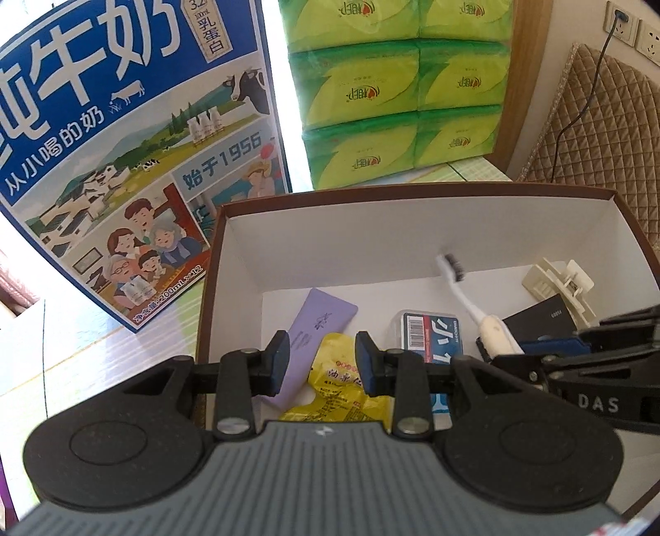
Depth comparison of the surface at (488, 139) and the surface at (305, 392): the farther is the surface at (488, 139).
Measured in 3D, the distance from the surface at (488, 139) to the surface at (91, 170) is 43.6 centimetres.
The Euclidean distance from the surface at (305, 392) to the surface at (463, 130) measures 34.3 centimetres.
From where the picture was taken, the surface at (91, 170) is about 15.3 centimetres away.
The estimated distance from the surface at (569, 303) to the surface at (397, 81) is 27.0 centimetres.
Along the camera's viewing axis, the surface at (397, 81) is 26.4 centimetres out.
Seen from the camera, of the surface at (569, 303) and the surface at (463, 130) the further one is the surface at (463, 130).
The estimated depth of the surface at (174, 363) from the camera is 8.7 centimetres.
